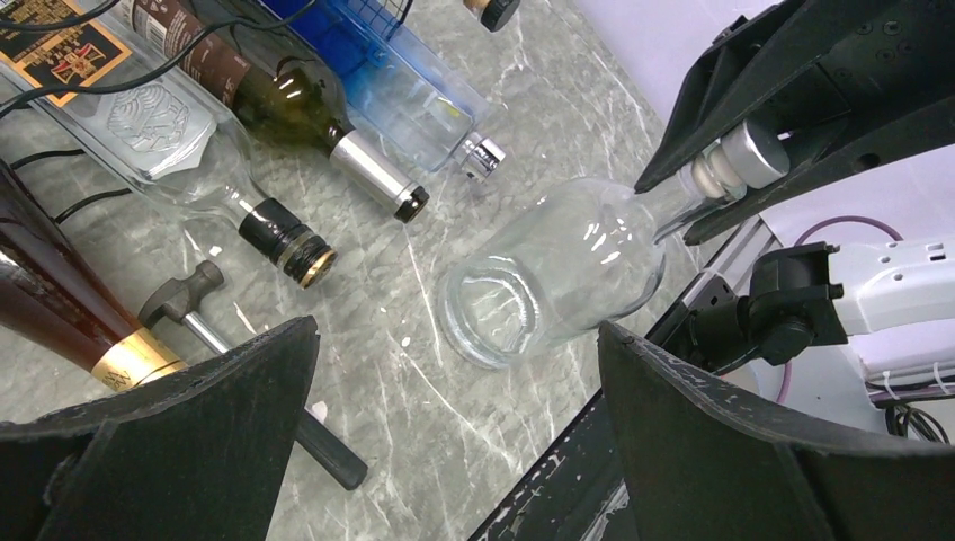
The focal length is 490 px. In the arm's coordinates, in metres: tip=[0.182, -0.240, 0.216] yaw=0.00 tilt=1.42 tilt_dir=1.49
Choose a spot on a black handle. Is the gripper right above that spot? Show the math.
Black handle: pixel (327, 448)
Where the gripper would land: (311, 435)
Gap right in the image ≈ 0.011 m
Gap up in the image ≈ -0.006 m
Image right, in the arm's axes = (cos(yaw), sin(yaw)) = (cos(0.00), sin(0.00)) = (1.000, 0.000)
Image up, in the arm's axes = (-sin(yaw), cos(yaw)) = (0.000, 1.000)
Move = gap right × image right + gap up × image up = 0.011 × (1.000, 0.000) + (-0.006) × (0.000, 1.000) = (0.011, -0.006) m
New position = tip + move = (0.182, -0.240) + (0.011, -0.006) = (0.193, -0.246) m
Distance to move = √(0.011² + (-0.006)²) = 0.013 m
Lined up (within 0.02 m)? 0.013 < 0.02, so yes
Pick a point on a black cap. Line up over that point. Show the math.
Black cap: pixel (283, 239)
Where the gripper would land: (311, 435)
Gap right in the image ≈ -0.046 m
Gap up in the image ≈ 0.090 m
Image right, in the arm's axes = (cos(yaw), sin(yaw)) = (cos(0.00), sin(0.00)) = (1.000, 0.000)
Image up, in the arm's axes = (-sin(yaw), cos(yaw)) = (0.000, 1.000)
Move = gap right × image right + gap up × image up = -0.046 × (1.000, 0.000) + 0.090 × (0.000, 1.000) = (-0.046, 0.090) m
New position = tip + move = (0.182, -0.240) + (-0.046, 0.090) = (0.136, -0.150) m
Distance to move = √((-0.046)² + 0.090²) = 0.101 m
Lined up to begin with (within 0.02 m)? 0.101 ≥ 0.02, so no
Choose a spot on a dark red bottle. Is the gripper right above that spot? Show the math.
Dark red bottle: pixel (61, 310)
Where the gripper would land: (311, 435)
Gap right in the image ≈ -0.130 m
Gap up in the image ≈ 0.034 m
Image right, in the arm's axes = (cos(yaw), sin(yaw)) = (cos(0.00), sin(0.00)) = (1.000, 0.000)
Image up, in the arm's axes = (-sin(yaw), cos(yaw)) = (0.000, 1.000)
Move = gap right × image right + gap up × image up = -0.130 × (1.000, 0.000) + 0.034 × (0.000, 1.000) = (-0.130, 0.034) m
New position = tip + move = (0.182, -0.240) + (-0.130, 0.034) = (0.052, -0.206) m
Distance to move = √((-0.130)² + 0.034²) = 0.134 m
Lined up (within 0.02 m)? 0.134 ≥ 0.02, so no
